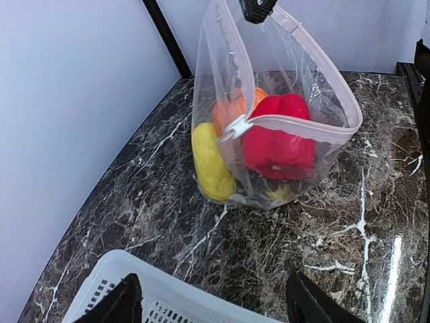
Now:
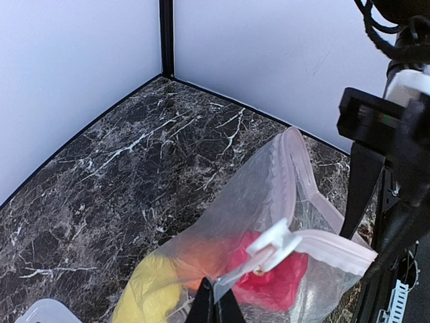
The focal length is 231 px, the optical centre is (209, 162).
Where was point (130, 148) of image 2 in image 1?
[170, 136]
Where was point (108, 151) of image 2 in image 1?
[153, 145]
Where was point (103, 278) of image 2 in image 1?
[167, 241]
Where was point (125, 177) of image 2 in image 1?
[172, 157]
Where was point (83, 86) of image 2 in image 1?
[116, 105]
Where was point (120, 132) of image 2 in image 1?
[159, 129]
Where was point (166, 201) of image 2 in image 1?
hidden
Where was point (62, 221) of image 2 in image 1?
[125, 210]
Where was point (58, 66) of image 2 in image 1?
[90, 93]
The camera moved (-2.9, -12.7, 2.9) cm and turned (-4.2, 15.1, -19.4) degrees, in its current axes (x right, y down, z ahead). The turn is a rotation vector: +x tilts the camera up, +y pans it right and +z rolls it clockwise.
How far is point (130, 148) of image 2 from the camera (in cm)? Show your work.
In image 1: (170, 136)
Lens distortion: small
With the camera's turn undone = (170, 136) rotated by (4.2, -15.1, 19.4) degrees = (118, 93)
Shift in y = 93 - 148 = -55 px
Pixels from centre = 93 - 162 = -69 px
Depth = (focal length * move down - pixels from centre * move ahead) / shift = (231 * (-12.7) - (-69) * 2.9) / (-55) = (-2933.7 - (-200.1)) / (-55) = -2733.6 / (-55) = 49.7 cm
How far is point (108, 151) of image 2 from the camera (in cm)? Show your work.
In image 1: (153, 145)
Lens distortion: too large to triangulate
Estimated depth ≈ 48.5 cm
